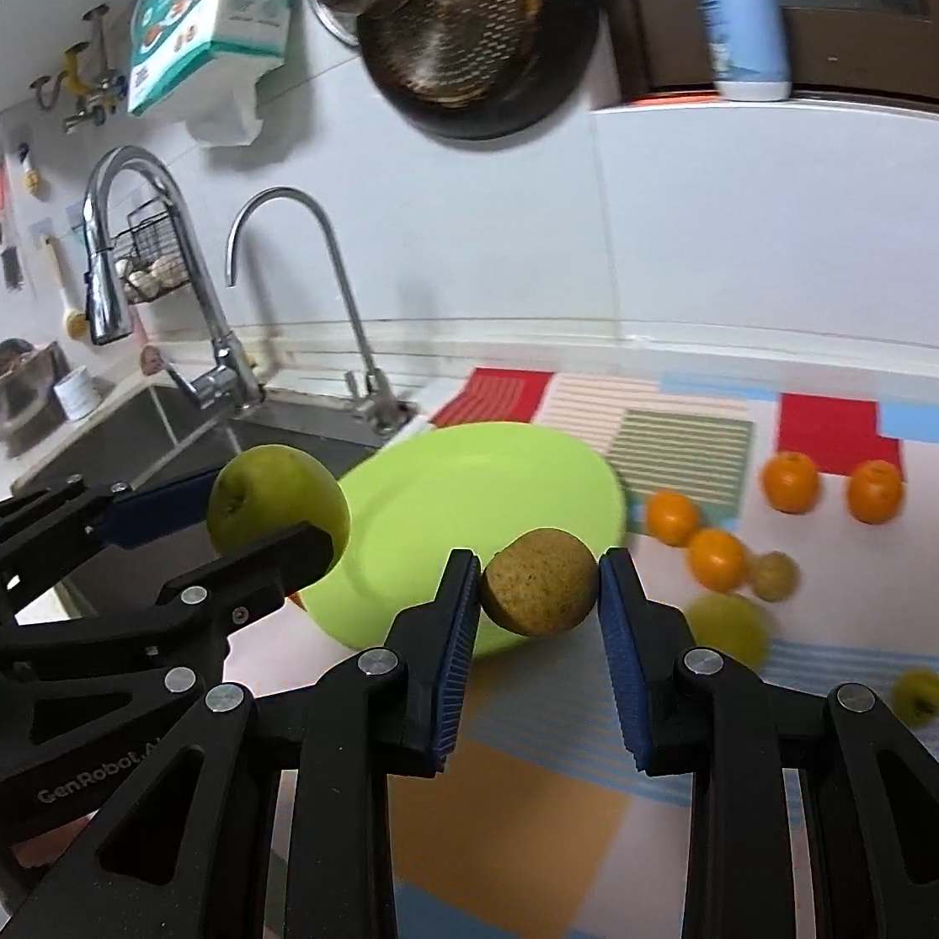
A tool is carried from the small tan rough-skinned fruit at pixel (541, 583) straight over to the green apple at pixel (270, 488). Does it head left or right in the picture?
left

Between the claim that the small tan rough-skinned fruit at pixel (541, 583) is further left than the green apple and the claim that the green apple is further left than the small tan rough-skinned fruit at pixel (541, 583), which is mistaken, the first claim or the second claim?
the first claim

